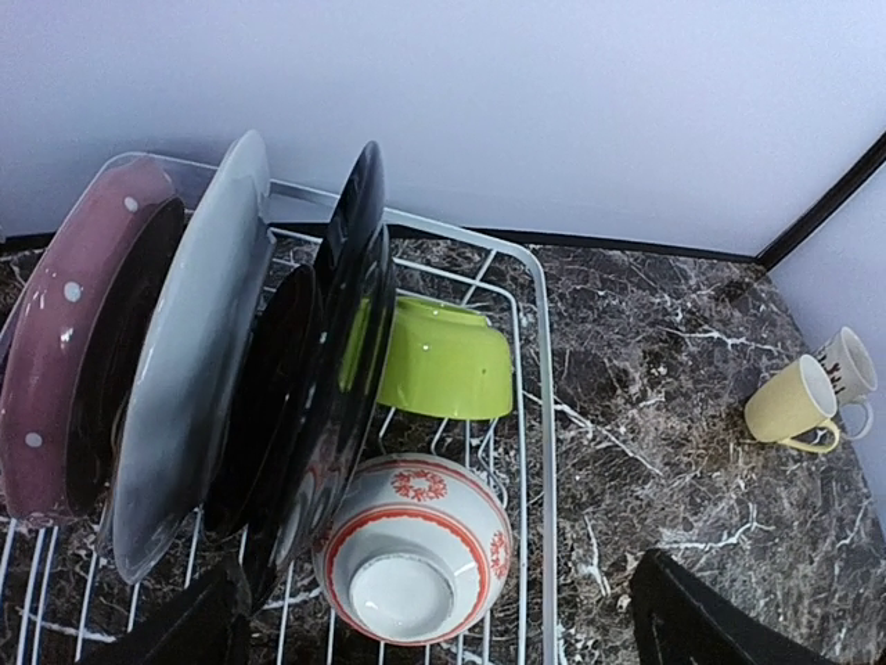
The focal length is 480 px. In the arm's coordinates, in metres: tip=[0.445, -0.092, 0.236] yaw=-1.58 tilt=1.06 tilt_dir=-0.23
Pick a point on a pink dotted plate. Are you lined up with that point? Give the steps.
Pink dotted plate: at (56, 333)
Where the gripper would land if lowered straight down: (337, 604)
Offset right in the image ≈ -0.122 m
Offset up in the image ≈ 0.063 m
Image right, in the arm's axes = (cos(yaw), sin(yaw)) = (cos(-1.58), sin(-1.58)) = (-0.009, -1.000)
Image up, in the arm's axes = (-sin(yaw), cos(yaw)) = (1.000, -0.009)
Move = offset right × image right + offset up × image up = -0.122 × (-0.009, -1.000) + 0.063 × (1.000, -0.009) = (0.064, 0.121) m
New position = tip + move = (0.445, -0.092) + (0.064, 0.121) = (0.509, 0.029) m
Distance to move = √(0.064² + 0.121²) = 0.137 m
Lined up (within 0.02 m)? 0.137 ≥ 0.02, so no
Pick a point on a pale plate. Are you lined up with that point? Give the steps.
Pale plate: at (194, 360)
Where the gripper would land if lowered straight down: (337, 604)
Offset right in the image ≈ -0.067 m
Offset up in the image ≈ 0.058 m
Image right, in the arm's axes = (cos(yaw), sin(yaw)) = (cos(-1.58), sin(-1.58)) = (-0.009, -1.000)
Image up, in the arm's axes = (-sin(yaw), cos(yaw)) = (1.000, -0.009)
Move = offset right × image right + offset up × image up = -0.067 × (-0.009, -1.000) + 0.058 × (1.000, -0.009) = (0.059, 0.066) m
New position = tip + move = (0.445, -0.092) + (0.059, 0.066) = (0.504, -0.026) m
Distance to move = √(0.059² + 0.066²) = 0.089 m
Lined up (within 0.02 m)? 0.089 ≥ 0.02, so no
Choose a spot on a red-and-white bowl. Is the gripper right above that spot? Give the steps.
Red-and-white bowl: at (416, 547)
Where the gripper would land if lowered straight down: (337, 604)
Offset right in the image ≈ 0.029 m
Offset up in the image ≈ 0.026 m
Image right, in the arm's axes = (cos(yaw), sin(yaw)) = (cos(-1.58), sin(-1.58)) = (-0.009, -1.000)
Image up, in the arm's axes = (-sin(yaw), cos(yaw)) = (1.000, -0.009)
Move = offset right × image right + offset up × image up = 0.029 × (-0.009, -1.000) + 0.026 × (1.000, -0.009) = (0.026, -0.029) m
New position = tip + move = (0.445, -0.092) + (0.026, -0.029) = (0.471, -0.121) m
Distance to move = √(0.026² + (-0.029)²) = 0.039 m
Lined up (within 0.02 m)? 0.039 ≥ 0.02, so no
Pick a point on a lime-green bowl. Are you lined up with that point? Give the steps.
Lime-green bowl: at (443, 363)
Where the gripper would land if lowered straight down: (337, 604)
Offset right in the image ≈ 0.040 m
Offset up in the image ≈ 0.119 m
Image right, in the arm's axes = (cos(yaw), sin(yaw)) = (cos(-1.58), sin(-1.58)) = (-0.009, -1.000)
Image up, in the arm's axes = (-sin(yaw), cos(yaw)) = (1.000, -0.009)
Move = offset right × image right + offset up × image up = 0.040 × (-0.009, -1.000) + 0.119 × (1.000, -0.009) = (0.119, -0.041) m
New position = tip + move = (0.445, -0.092) + (0.119, -0.041) = (0.564, -0.133) m
Distance to move = √(0.119² + (-0.041)²) = 0.126 m
Lined up (within 0.02 m)? 0.126 ≥ 0.02, so no
